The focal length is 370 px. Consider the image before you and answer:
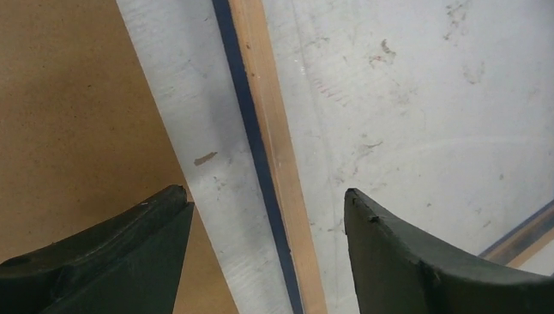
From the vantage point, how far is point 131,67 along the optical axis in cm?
15.5

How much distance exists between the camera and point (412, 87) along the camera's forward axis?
24.3 centimetres

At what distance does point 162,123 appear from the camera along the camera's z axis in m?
0.168

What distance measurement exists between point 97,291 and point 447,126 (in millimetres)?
259

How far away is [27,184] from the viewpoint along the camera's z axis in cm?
14.8

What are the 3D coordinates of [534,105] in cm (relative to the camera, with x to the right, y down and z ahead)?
(22.7, -4.6, 32.2)

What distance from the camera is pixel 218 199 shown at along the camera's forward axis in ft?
0.639

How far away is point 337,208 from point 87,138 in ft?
0.495

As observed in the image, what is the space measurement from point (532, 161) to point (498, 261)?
0.325ft

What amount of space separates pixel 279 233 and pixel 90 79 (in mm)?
130

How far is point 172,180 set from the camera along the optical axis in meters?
0.177

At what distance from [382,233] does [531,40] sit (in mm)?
291

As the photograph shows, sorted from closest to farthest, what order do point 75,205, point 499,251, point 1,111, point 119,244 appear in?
point 119,244 < point 1,111 < point 75,205 < point 499,251

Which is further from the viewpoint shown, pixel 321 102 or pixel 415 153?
pixel 415 153

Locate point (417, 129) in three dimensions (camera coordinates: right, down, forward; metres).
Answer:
(0.097, -0.019, 0.256)

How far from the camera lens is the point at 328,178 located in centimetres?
22.8

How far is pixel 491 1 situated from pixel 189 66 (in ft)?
0.733

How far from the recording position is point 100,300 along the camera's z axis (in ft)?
0.253

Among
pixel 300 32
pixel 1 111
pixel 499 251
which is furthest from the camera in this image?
pixel 499 251

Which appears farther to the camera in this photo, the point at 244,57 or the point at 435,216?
the point at 435,216

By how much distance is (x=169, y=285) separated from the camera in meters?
0.122

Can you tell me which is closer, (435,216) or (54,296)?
(54,296)

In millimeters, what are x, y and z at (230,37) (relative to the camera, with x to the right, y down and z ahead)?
(-22, -56, 174)
